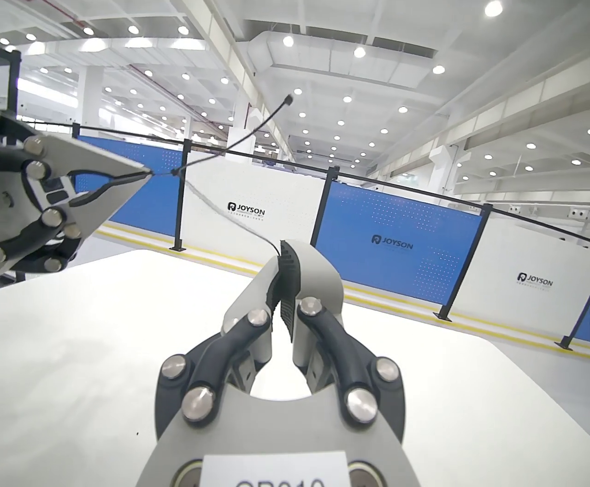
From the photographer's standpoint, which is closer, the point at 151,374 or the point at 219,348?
the point at 219,348

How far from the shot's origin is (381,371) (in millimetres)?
66

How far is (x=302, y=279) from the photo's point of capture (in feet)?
0.278

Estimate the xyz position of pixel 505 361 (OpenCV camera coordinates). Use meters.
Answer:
(0.490, 0.246, 0.463)

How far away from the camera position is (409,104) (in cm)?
441.0

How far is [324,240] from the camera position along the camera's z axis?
220.5 cm

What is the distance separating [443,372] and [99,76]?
6.523 meters

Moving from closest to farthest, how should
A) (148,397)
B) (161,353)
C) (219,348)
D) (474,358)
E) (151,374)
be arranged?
(219,348)
(148,397)
(151,374)
(161,353)
(474,358)

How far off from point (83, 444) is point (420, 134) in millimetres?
6763

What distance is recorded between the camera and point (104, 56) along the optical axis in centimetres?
356.0

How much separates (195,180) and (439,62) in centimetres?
430.9

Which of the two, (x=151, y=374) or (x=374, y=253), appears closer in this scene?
(x=151, y=374)

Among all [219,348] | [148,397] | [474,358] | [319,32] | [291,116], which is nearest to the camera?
[219,348]

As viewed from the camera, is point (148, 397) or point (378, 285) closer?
point (148, 397)

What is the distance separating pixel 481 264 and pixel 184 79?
6132 millimetres

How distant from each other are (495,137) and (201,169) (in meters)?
5.402

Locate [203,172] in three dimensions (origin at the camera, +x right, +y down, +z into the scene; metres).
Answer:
(-0.883, -0.794, 2.244)

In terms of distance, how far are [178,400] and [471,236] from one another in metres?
2.631

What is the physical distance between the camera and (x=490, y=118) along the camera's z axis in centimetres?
360.8

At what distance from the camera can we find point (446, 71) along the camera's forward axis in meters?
3.382

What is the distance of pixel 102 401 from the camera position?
0.219m

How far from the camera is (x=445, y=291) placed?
7.072 ft

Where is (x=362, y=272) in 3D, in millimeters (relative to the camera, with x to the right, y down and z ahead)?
(754, 237, 2245)
